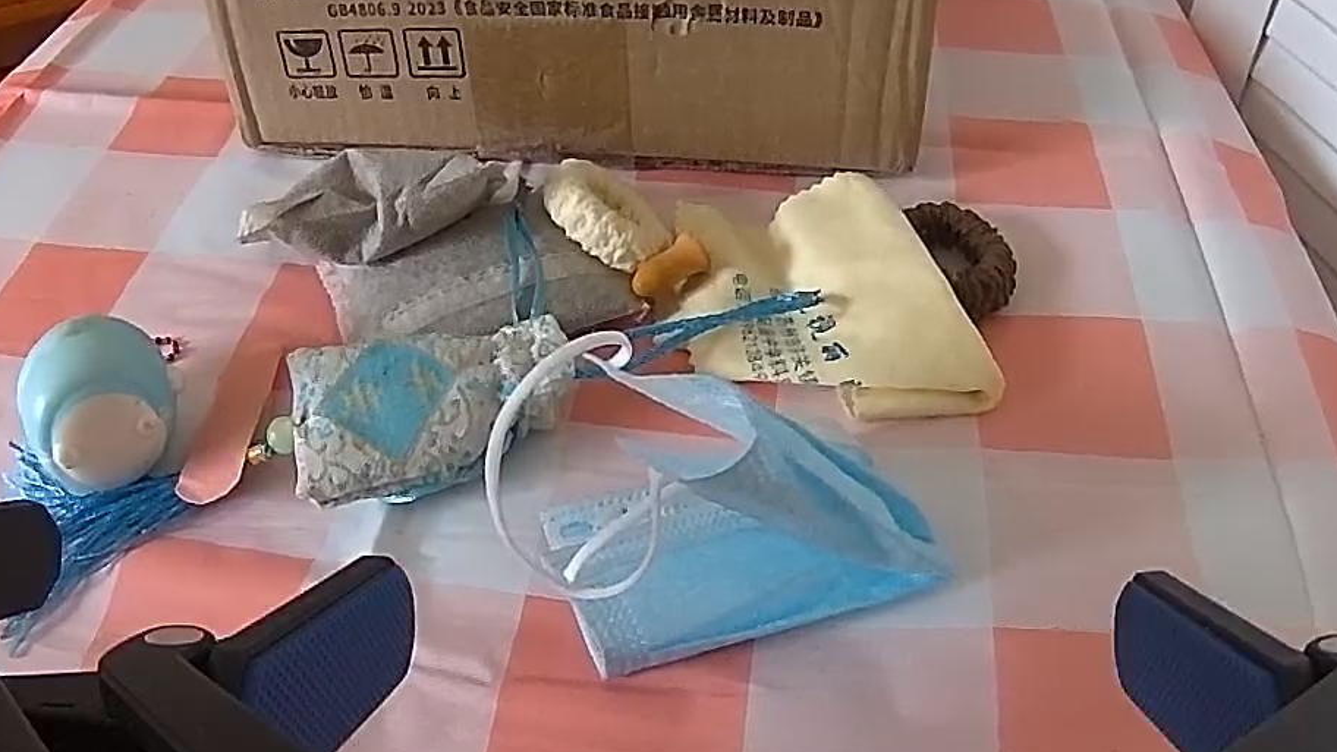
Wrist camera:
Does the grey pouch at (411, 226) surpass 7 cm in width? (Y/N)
N
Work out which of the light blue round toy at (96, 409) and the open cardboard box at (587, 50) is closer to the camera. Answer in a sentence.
From the camera's viewpoint, the closer of the light blue round toy at (96, 409) and the open cardboard box at (587, 50) is the light blue round toy.
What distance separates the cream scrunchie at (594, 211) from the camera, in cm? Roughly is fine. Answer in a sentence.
In this image, the depth of the cream scrunchie at (594, 211) is roughly 32 cm.
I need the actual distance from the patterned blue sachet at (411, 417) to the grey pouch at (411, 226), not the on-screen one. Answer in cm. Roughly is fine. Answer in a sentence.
A string stretched from the patterned blue sachet at (411, 417) to the grey pouch at (411, 226) would measure 7 cm.
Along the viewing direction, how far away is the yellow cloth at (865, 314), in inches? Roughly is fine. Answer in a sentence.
The distance from the camera to the yellow cloth at (865, 314) is 12 in.
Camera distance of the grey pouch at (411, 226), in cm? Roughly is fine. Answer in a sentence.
The grey pouch at (411, 226) lies at roughly 31 cm from the camera.
